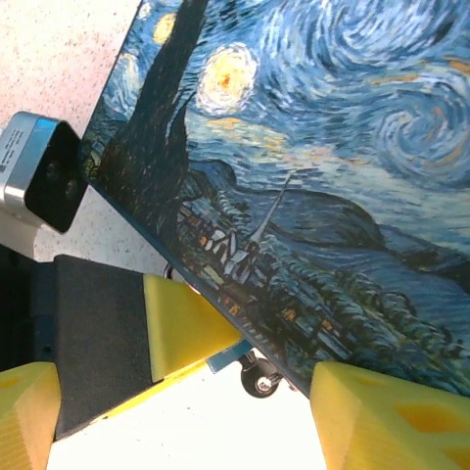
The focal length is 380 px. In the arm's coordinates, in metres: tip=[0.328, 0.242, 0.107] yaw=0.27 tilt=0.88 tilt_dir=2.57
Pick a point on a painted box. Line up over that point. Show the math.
Painted box: at (335, 148)
Going straight down, the gripper lands at: (222, 371)
Offset right in the picture: about 0.036 m
Offset up in the picture: about 0.054 m
Picture right, in the arm's axes = (cos(yaw), sin(yaw)) = (cos(0.27), sin(0.27)) = (0.964, 0.267)
Picture up, in the arm's axes = (-sin(yaw), cos(yaw)) = (-0.267, 0.964)
Move = offset right * picture right + offset up * picture up = 0.036 * (0.964, 0.267) + 0.054 * (-0.267, 0.964) = (0.020, 0.062) m
Target = tip + move = (0.328, 0.242) + (0.020, 0.062) = (0.348, 0.304) m
Distance to move = sqrt(0.020^2 + 0.062^2) = 0.065 m
Already lined up (within 0.02 m)? 0.065 >= 0.02, so no
